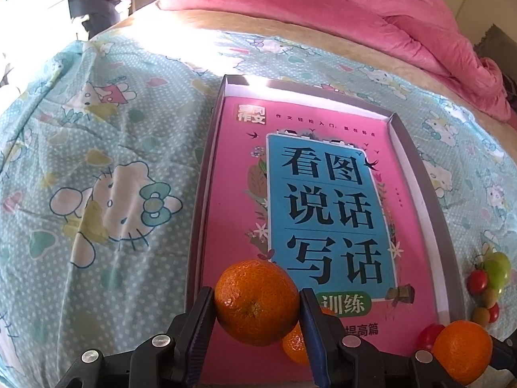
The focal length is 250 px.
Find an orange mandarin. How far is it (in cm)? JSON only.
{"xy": [256, 302], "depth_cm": 10.0}
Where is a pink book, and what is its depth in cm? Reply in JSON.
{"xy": [232, 196], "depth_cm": 19.7}
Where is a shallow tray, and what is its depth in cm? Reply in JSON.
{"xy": [430, 212], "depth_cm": 21.1}
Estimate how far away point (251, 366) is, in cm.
14.5
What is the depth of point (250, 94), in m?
0.253
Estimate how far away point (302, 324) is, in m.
0.103
